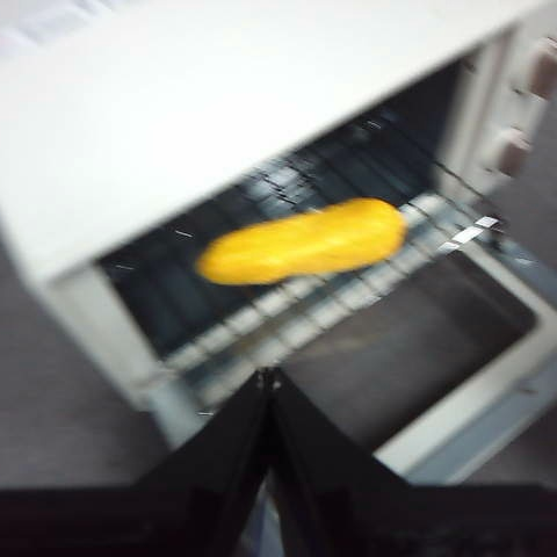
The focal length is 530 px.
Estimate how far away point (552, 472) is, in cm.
35.6
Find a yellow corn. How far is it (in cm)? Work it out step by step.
Location: (351, 234)
Edge pixels: (200, 273), (404, 220)
Apparent span = sqrt((404 - 200)^2 + (273 - 220)^2) = 211 px
True span: about 13.9 cm
Depth = focal length * true span / apparent span = 530 * 13.9 / 211 = 34.9 cm
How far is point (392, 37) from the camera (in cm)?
30.3
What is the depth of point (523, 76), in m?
0.345
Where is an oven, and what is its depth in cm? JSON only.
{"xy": [127, 132], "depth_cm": 28.1}
